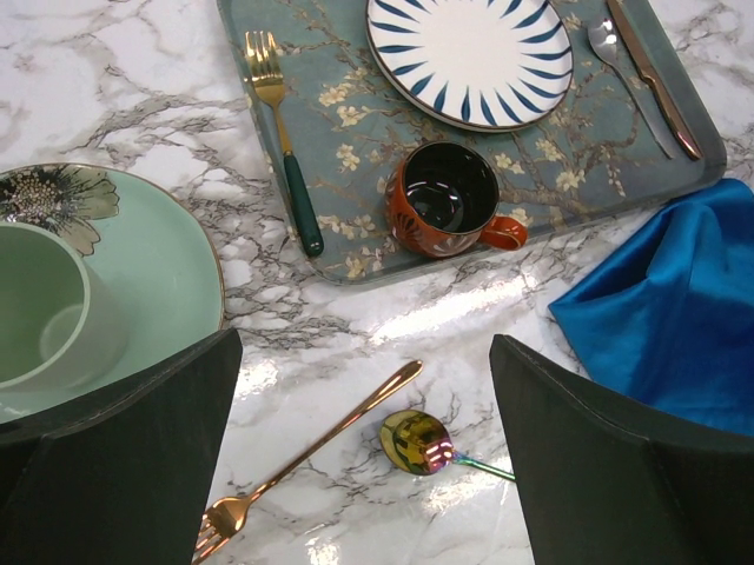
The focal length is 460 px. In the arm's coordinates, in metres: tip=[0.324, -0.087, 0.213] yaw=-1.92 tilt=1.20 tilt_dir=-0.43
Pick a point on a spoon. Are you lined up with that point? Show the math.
Spoon: pixel (415, 438)
Going straight down, the gripper lands at: (314, 398)
Gap right in the picture ≈ 0.062 m
Gap up in the picture ≈ -0.028 m
Picture right, in the arm's axes = (cos(yaw), sin(yaw)) = (cos(-1.92), sin(-1.92)) = (-0.342, -0.940)
Picture up, in the arm's axes = (-sin(yaw), cos(yaw)) = (0.940, -0.342)
Move = gap right · picture right + gap up · picture up = 0.062 · (-0.342, -0.940) + (-0.028) · (0.940, -0.342) = (-0.048, -0.049) m
New position = tip + move = (0.324, -0.087) + (-0.048, -0.049) = (0.276, -0.136) m
Length of the move = √((-0.048)² + (-0.049)²) = 0.069 m
Lined up (within 0.02 m)? 0.069 ≥ 0.02, so no
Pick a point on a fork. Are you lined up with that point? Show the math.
Fork: pixel (263, 61)
Going straight down, the gripper lands at: (314, 398)
Gap right in the picture ≈ -0.058 m
Gap up in the picture ≈ 0.266 m
Picture right, in the arm's axes = (cos(yaw), sin(yaw)) = (cos(-1.92), sin(-1.92)) = (-0.342, -0.940)
Picture up, in the arm's axes = (-sin(yaw), cos(yaw)) = (0.940, -0.342)
Move = gap right · picture right + gap up · picture up = -0.058 · (-0.342, -0.940) + 0.266 · (0.940, -0.342) = (0.270, -0.036) m
New position = tip + move = (0.324, -0.087) + (0.270, -0.036) = (0.594, -0.123) m
Length of the move = √(0.270² + (-0.036)²) = 0.272 m
Lined up (within 0.02 m)? 0.272 ≥ 0.02, so no
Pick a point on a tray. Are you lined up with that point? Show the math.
Tray: pixel (587, 164)
Going straight down, the gripper lands at: (314, 398)
Gap right in the picture ≈ 0.245 m
Gap up in the picture ≈ 0.219 m
Picture right, in the arm's axes = (cos(yaw), sin(yaw)) = (cos(-1.92), sin(-1.92)) = (-0.342, -0.940)
Picture up, in the arm's axes = (-sin(yaw), cos(yaw)) = (0.940, -0.342)
Move = gap right · picture right + gap up · picture up = 0.245 · (-0.342, -0.940) + 0.219 · (0.940, -0.342) = (0.122, -0.305) m
New position = tip + move = (0.324, -0.087) + (0.122, -0.305) = (0.446, -0.392) m
Length of the move = √(0.122² + (-0.305)²) = 0.328 m
Lined up (within 0.02 m)? 0.328 ≥ 0.02, so no
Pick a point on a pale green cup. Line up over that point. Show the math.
Pale green cup: pixel (48, 332)
Going straight down, the gripper lands at: (314, 398)
Gap right in the picture ≈ -0.173 m
Gap up in the picture ≈ 0.035 m
Picture right, in the arm's axes = (cos(yaw), sin(yaw)) = (cos(-1.92), sin(-1.92)) = (-0.342, -0.940)
Picture up, in the arm's axes = (-sin(yaw), cos(yaw)) = (0.940, -0.342)
Move = gap right · picture right + gap up · picture up = -0.173 · (-0.342, -0.940) + 0.035 · (0.940, -0.342) = (0.092, 0.151) m
New position = tip + move = (0.324, -0.087) + (0.092, 0.151) = (0.416, 0.064) m
Length of the move = √(0.092² + 0.151²) = 0.177 m
Lined up before the move (within 0.02 m)? 0.177 ≥ 0.02, so no
